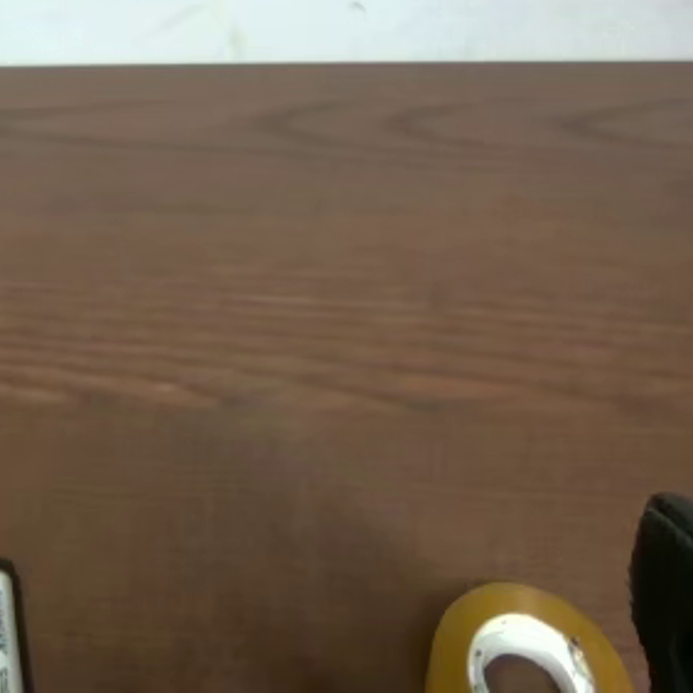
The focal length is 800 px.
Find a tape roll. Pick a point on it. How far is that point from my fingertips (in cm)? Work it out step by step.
Where the fingertips would meet: at (247, 535), depth ~ 9.5 cm
Tape roll: at (507, 620), depth ~ 23.2 cm
Ahead = object depth - fingertip depth = 23.2 - 9.5 = 13.7 cm
Right of the fingertips ~ 7.5 cm
Down from the fingertips ~ 7.4 cm
Total distance = sqrt(ahead**2 + right**2 + down**2) = sqrt(13.7**2 + 7.5**2 + 7.4**2) = 17.3 cm
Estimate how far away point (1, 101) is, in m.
0.579
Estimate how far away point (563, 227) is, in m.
0.422
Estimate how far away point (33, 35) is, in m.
0.605
